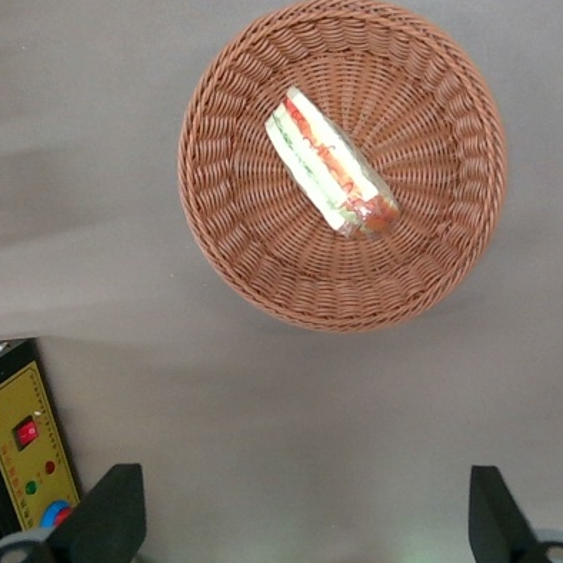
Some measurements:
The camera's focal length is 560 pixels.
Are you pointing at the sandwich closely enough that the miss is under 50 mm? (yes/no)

No

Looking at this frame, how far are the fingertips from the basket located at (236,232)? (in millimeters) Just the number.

411

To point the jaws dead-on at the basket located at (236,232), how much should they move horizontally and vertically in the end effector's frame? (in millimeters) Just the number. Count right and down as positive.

-100, -51

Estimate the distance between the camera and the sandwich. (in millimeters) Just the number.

448

